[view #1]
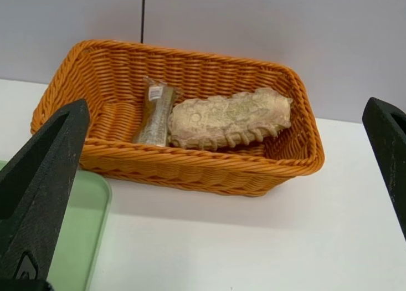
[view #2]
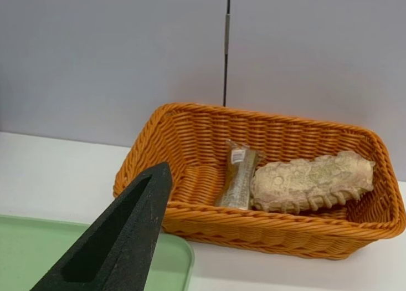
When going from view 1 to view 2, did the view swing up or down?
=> Up.
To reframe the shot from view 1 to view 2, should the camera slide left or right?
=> Left.
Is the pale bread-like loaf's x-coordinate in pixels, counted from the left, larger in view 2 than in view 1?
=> Yes.
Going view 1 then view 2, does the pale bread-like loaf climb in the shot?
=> No.
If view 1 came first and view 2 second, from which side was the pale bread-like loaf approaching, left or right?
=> Left.
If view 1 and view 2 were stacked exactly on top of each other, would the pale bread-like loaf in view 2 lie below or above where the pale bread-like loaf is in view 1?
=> Below.
